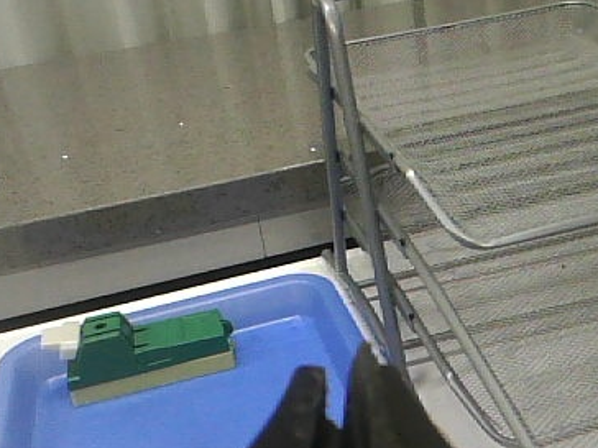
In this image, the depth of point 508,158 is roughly 51.3 cm.
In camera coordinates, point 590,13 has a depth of 70.4 cm.
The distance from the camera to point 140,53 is 123.7 cm.
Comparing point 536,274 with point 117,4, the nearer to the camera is point 536,274.
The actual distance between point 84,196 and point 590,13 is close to 47.5 cm.
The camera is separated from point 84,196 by 72.7 cm.
